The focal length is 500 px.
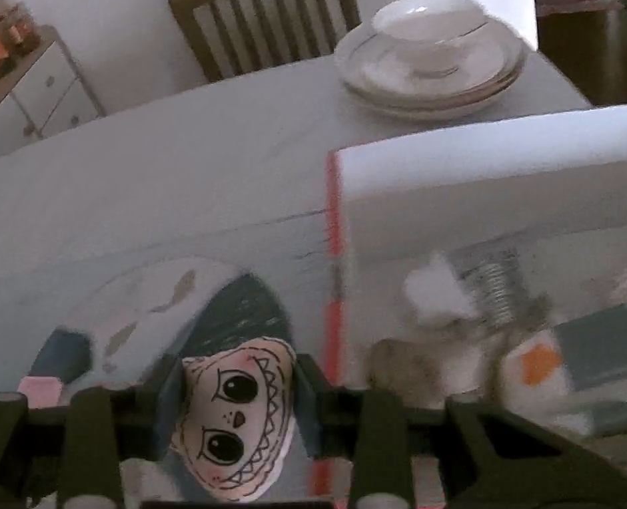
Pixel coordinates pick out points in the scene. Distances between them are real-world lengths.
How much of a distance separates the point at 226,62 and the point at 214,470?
49.69 inches

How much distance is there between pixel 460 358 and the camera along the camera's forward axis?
0.270 m

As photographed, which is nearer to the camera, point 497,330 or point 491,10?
point 497,330

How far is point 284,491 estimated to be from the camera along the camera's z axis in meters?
0.277

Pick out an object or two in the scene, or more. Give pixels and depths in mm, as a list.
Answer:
- open red box (516, 155): 297 mm
- flat doll-face toy (239, 424): 126 mm

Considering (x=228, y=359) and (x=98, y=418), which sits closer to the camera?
(x=98, y=418)

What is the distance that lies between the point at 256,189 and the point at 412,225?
18.5 cm

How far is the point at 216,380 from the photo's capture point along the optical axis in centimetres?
13.1

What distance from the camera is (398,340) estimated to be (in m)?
0.320

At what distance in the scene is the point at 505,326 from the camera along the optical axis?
0.964 feet

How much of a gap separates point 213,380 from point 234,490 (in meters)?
0.032

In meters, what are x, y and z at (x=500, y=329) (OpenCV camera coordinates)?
(0.118, 0.047, 0.294)

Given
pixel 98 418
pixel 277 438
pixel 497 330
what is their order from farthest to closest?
1. pixel 497 330
2. pixel 277 438
3. pixel 98 418

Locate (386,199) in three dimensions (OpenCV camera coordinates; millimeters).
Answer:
(49, -36, 330)

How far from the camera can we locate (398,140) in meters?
0.296

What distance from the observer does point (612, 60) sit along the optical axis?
1.736 m

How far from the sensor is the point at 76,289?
448mm

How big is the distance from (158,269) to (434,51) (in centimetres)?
32.8
